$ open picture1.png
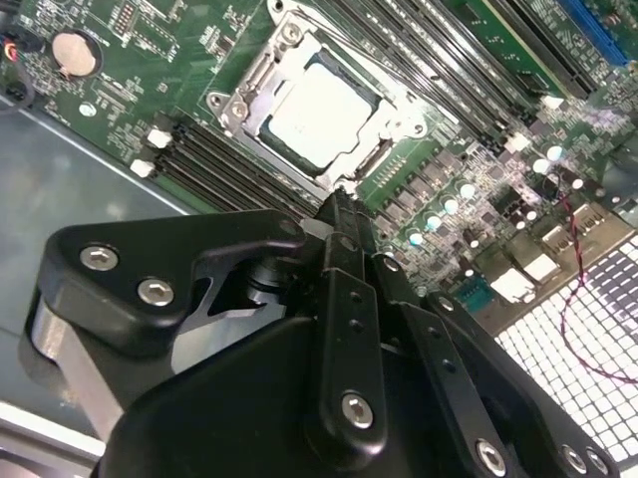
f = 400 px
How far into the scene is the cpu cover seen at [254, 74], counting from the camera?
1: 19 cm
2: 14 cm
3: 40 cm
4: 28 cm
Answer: 1
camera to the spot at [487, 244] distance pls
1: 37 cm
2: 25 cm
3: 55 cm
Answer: 2
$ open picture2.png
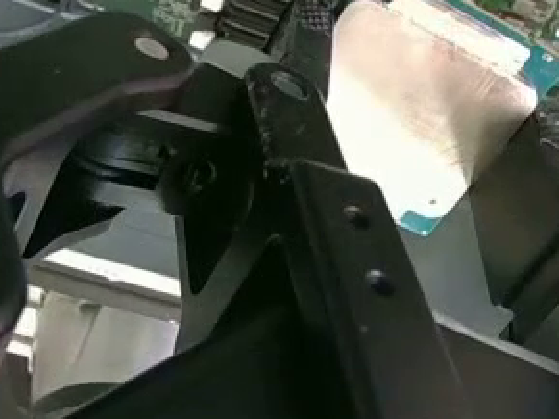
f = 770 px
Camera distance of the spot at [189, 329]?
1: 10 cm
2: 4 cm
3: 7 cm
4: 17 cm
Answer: 1
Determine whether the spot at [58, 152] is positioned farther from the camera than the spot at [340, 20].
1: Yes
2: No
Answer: 2
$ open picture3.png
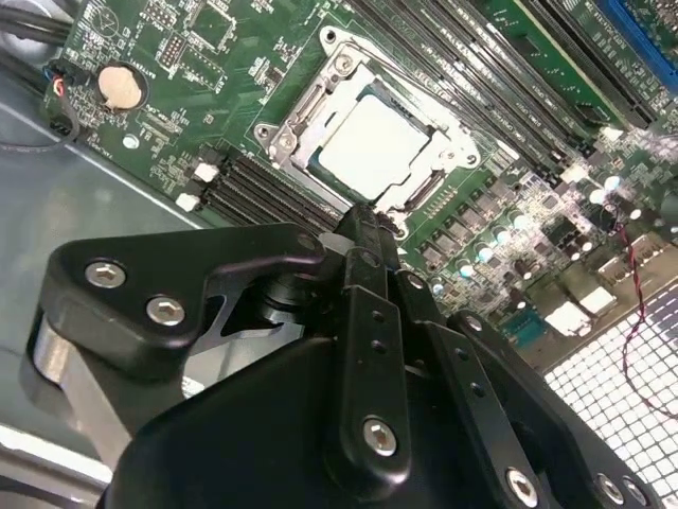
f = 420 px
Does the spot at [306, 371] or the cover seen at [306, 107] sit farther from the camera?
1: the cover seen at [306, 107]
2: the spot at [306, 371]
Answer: 1
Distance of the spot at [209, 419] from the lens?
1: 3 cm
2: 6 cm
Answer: 2
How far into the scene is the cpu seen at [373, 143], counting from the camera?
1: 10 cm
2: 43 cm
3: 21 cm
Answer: 3
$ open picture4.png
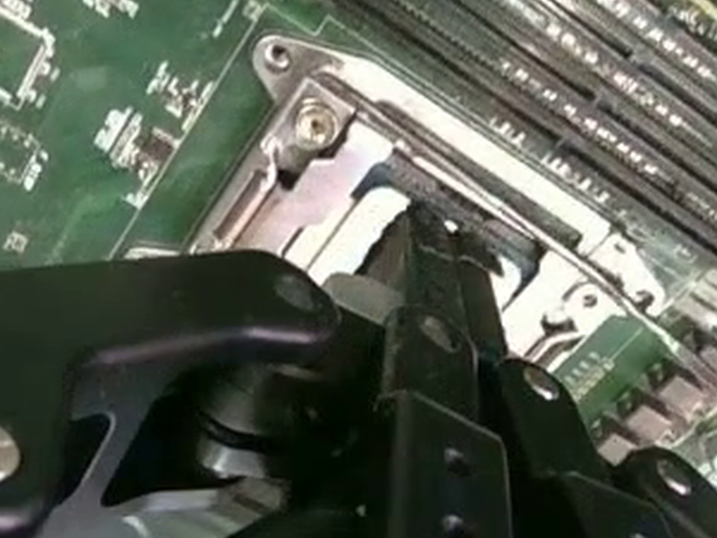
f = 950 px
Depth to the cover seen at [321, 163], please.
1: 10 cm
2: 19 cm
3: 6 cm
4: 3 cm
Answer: 2
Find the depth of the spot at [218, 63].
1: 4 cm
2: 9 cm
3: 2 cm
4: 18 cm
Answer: 4
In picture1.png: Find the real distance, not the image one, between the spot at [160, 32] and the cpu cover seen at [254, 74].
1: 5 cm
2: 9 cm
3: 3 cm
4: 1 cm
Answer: 1
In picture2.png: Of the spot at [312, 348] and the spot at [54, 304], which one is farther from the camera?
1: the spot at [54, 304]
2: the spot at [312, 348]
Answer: 1
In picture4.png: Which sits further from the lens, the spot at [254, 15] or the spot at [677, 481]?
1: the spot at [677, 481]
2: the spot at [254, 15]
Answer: 2
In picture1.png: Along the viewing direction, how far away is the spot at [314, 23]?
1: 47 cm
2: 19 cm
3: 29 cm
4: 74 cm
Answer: 2
